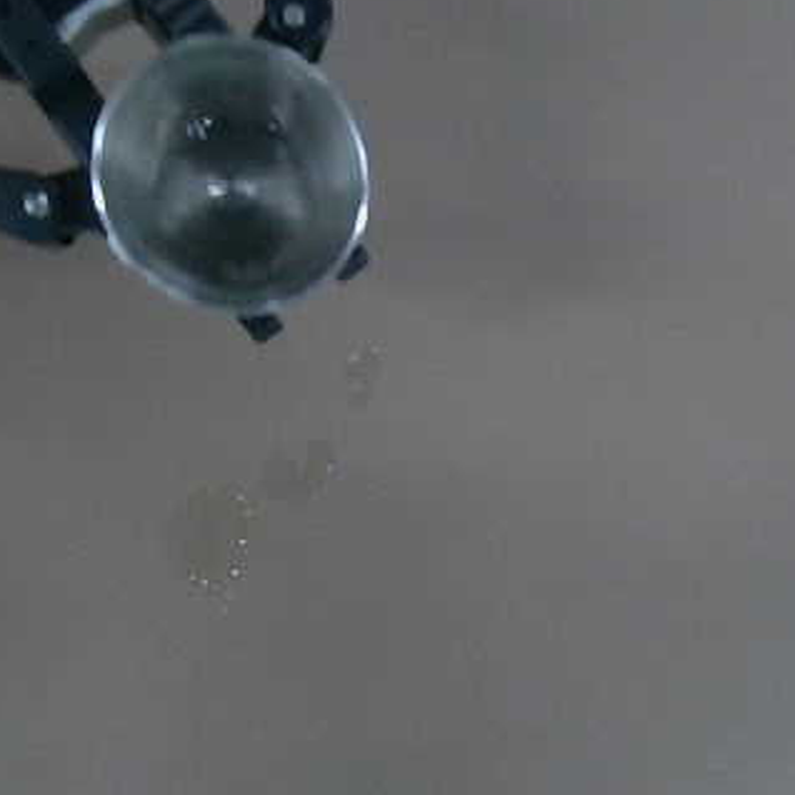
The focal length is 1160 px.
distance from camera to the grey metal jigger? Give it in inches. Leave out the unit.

8.7

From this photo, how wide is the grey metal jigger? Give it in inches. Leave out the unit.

1.9

